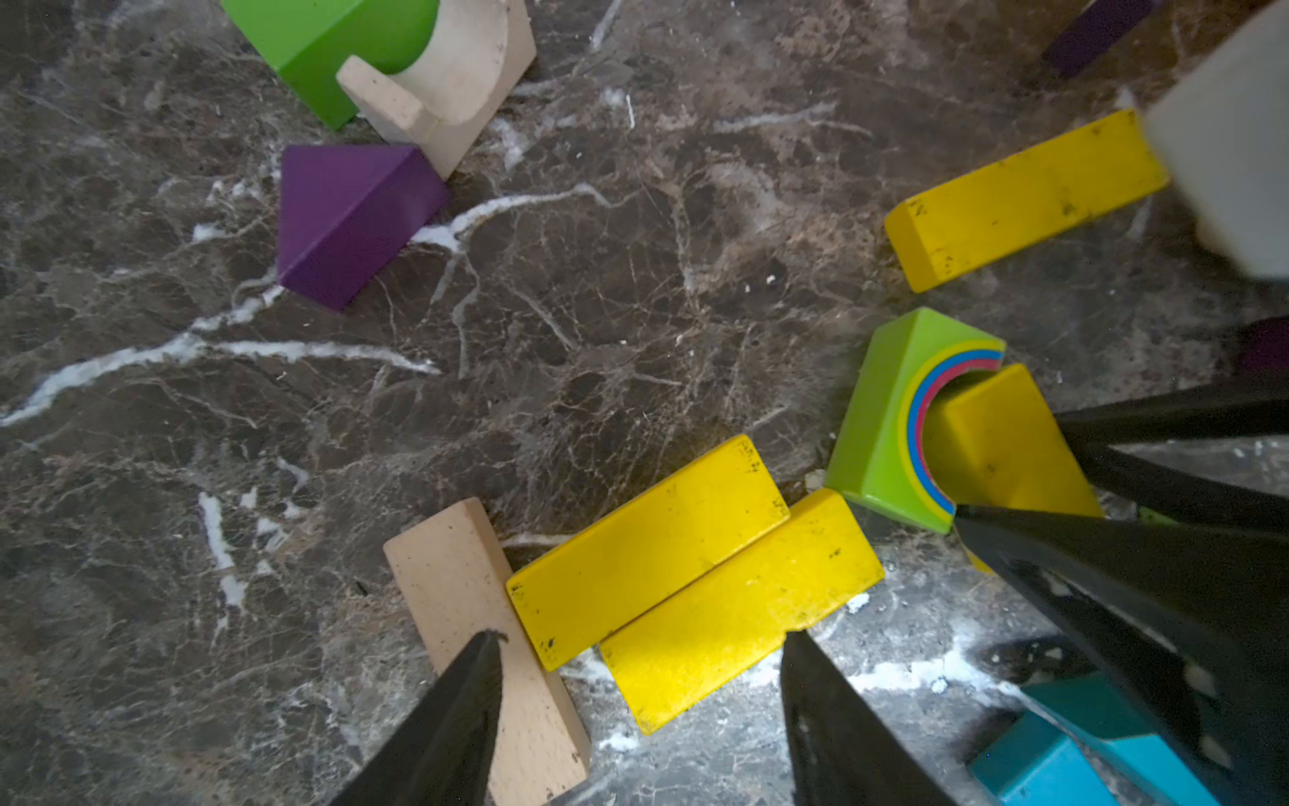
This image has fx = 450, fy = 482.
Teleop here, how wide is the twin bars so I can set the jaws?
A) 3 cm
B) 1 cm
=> A
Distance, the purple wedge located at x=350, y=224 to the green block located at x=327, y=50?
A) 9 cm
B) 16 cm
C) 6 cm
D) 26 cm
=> C
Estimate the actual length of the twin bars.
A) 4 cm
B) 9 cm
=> B
